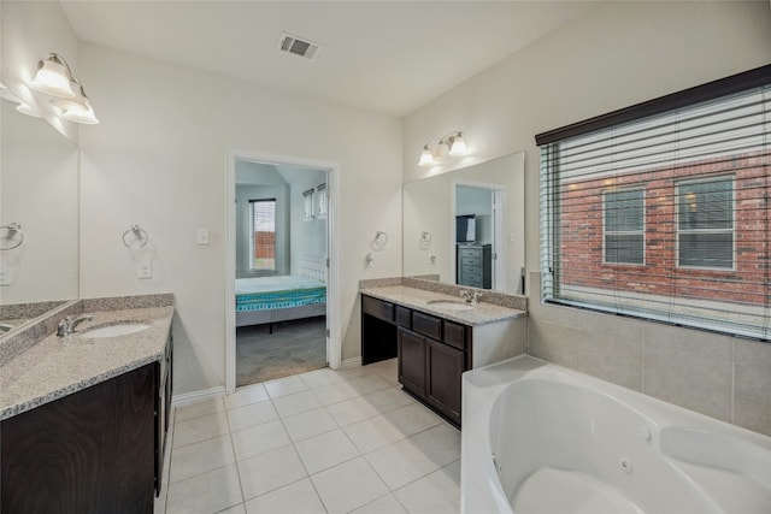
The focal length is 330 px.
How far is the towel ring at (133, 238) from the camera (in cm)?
240.2
